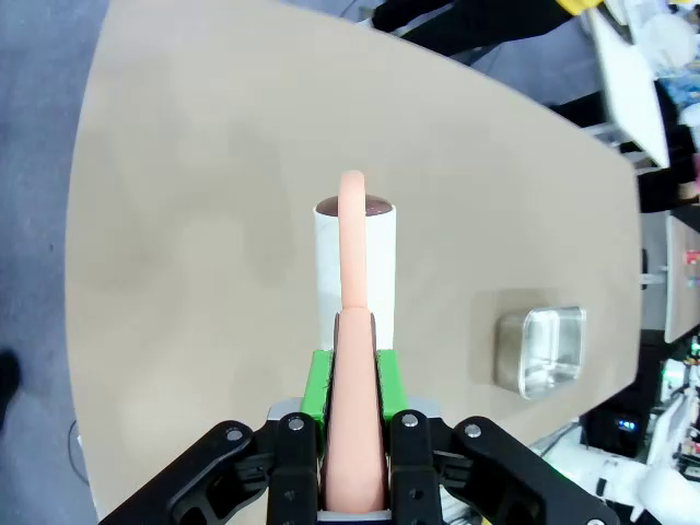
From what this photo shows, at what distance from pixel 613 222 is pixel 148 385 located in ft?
3.027

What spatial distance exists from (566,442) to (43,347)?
141.6 centimetres

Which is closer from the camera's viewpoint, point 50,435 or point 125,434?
point 125,434

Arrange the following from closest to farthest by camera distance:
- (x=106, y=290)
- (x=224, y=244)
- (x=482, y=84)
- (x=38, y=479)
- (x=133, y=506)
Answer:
1. (x=133, y=506)
2. (x=106, y=290)
3. (x=224, y=244)
4. (x=482, y=84)
5. (x=38, y=479)

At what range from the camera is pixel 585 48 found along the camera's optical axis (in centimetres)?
228.8

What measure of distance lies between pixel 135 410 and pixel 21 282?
848mm

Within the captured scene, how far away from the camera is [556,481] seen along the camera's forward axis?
0.256 feet

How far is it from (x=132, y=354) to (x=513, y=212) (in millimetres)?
528

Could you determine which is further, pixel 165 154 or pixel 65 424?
pixel 65 424

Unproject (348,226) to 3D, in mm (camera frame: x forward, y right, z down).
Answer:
(158, 0, -17)

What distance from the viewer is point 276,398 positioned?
1.227 ft

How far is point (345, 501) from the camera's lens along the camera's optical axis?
0.088 meters

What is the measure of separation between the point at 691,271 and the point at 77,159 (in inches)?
102.71

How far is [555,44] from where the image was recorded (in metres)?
2.046

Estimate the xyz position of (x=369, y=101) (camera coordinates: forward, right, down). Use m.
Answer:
(0.431, 0.023, -0.193)

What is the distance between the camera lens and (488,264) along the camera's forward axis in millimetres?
527

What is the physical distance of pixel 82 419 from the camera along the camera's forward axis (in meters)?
0.279

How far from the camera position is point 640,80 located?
1.042 meters

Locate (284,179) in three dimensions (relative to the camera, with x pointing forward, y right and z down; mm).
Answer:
(381, -64, -87)

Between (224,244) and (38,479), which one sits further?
(38,479)

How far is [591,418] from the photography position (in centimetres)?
221.6

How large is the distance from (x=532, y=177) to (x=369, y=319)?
0.549m

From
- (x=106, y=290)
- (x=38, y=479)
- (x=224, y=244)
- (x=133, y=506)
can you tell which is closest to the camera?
(x=133, y=506)
